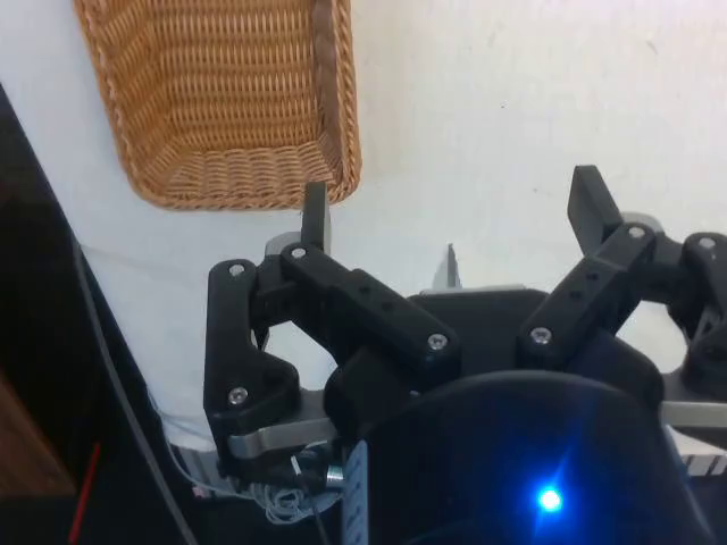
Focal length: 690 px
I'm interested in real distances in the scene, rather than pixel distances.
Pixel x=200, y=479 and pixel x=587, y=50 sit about 82.5 cm from each other.
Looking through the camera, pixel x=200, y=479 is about 106.7 cm away.
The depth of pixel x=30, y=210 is 122.2 cm.
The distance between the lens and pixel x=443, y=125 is 61.1 cm.
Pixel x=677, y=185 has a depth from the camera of 66.1 cm.
